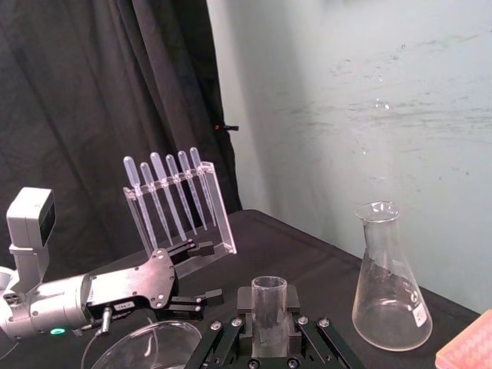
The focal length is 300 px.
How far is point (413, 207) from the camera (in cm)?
69.2
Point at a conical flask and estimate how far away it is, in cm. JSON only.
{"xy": [390, 313], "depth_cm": 31.8}
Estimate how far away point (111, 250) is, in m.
1.18
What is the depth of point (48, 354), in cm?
46.2
